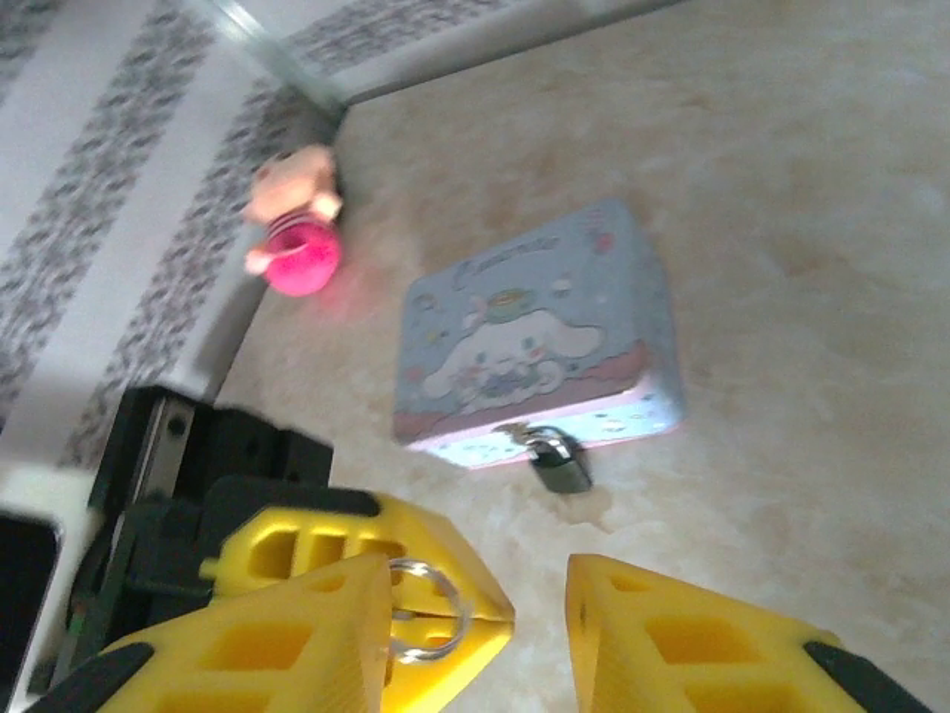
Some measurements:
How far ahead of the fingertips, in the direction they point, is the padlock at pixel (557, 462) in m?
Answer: around 0.221 metres
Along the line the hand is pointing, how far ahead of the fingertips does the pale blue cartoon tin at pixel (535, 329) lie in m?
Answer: around 0.248 metres
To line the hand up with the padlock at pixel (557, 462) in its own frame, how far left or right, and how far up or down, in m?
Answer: right by 0.047 metres and down by 0.140 metres
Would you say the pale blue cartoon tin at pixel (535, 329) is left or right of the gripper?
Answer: right
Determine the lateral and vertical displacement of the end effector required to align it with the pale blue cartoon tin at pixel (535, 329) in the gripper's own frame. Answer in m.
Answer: right by 0.032 metres and down by 0.064 metres
